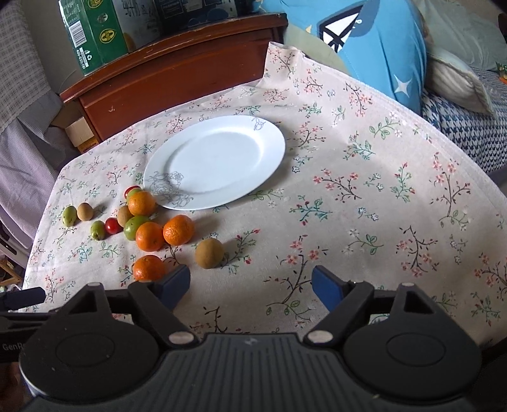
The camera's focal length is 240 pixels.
Tell me how wide the small orange near [178, 230] is. I need it in mm. No need to be exact. Just the number.
35
Depth-wise, which is further back, the small orange near [178, 230] or the white plate near [219, 159]?
white plate
If you measured straight from the small orange near [178, 230] to the white plate near [219, 159] with a ruler, what would you get, in mm? No need to be exact. Just the number.
137
